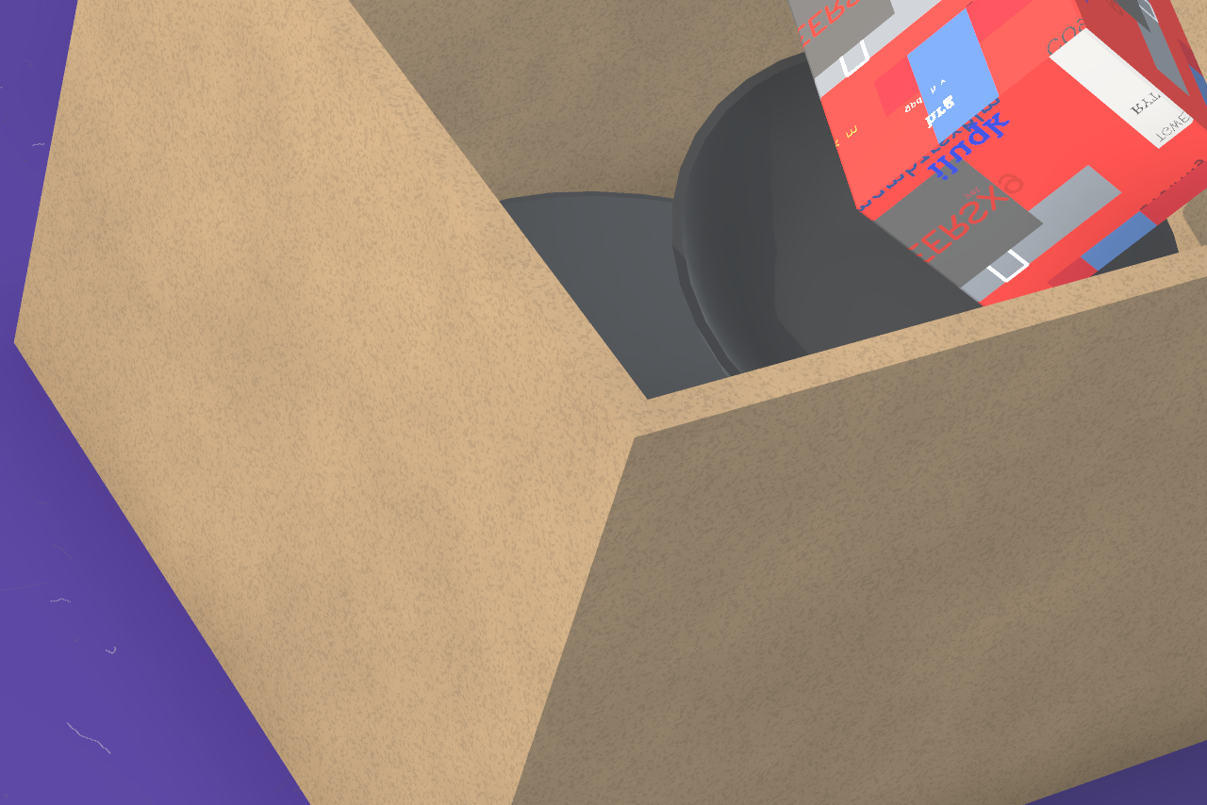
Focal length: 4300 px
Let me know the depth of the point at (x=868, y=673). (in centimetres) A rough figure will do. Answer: 113 centimeters.
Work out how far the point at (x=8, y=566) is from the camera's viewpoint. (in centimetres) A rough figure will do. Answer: 121 centimeters.
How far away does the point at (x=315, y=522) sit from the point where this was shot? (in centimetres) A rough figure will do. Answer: 113 centimeters.
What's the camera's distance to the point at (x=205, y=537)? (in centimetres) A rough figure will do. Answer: 119 centimeters.
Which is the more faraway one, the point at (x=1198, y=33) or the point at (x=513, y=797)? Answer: The point at (x=1198, y=33).
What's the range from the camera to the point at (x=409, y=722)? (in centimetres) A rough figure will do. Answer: 111 centimeters.
